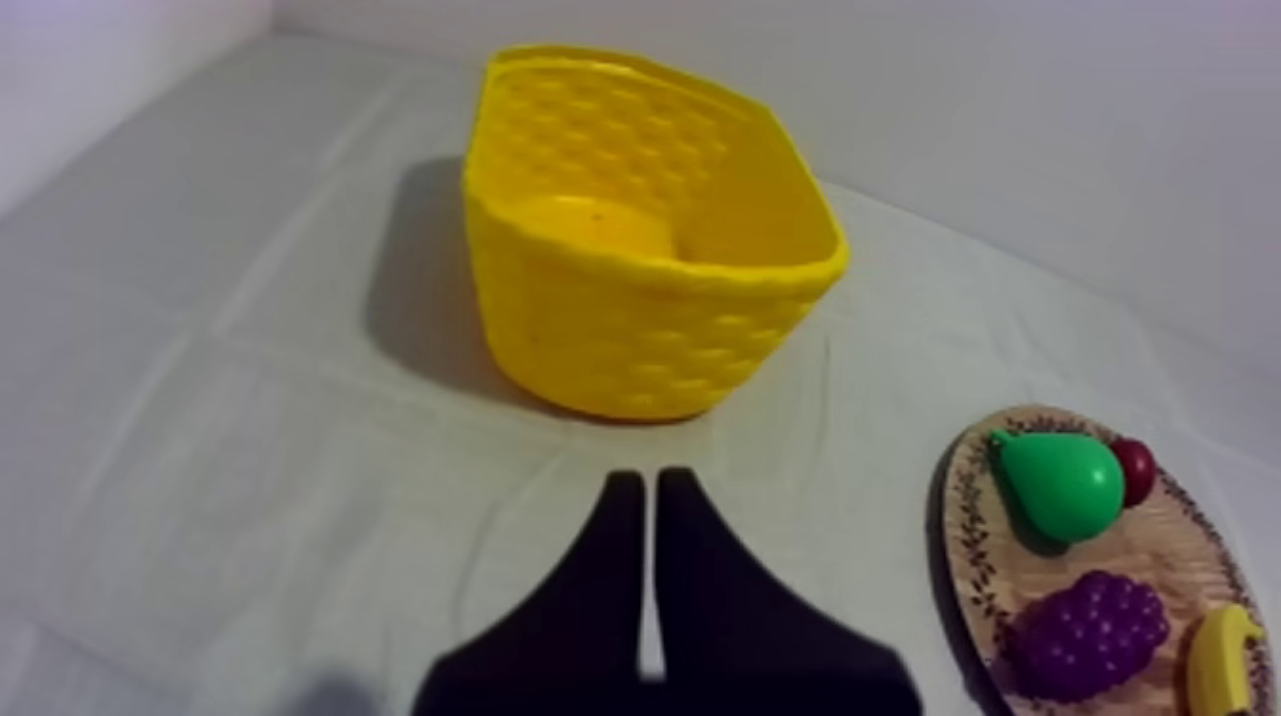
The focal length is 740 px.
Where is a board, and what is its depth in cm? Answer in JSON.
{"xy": [1180, 547], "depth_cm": 44.3}
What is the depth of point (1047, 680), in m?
0.30
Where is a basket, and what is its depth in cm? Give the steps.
Pixel: (649, 305)
Opposite edges: (464, 202), (832, 285)
Apparent size = sqrt((832 - 464)**2 + (285 - 202)**2) = 377 px
Actual size ~ 17.7 cm
Depth = focal length * actual size / apparent size = 740 * 17.7 / 377 = 34.7 cm
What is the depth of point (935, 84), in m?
0.63
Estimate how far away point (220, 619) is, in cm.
25.0
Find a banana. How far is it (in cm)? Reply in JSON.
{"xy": [1224, 656], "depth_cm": 32.5}
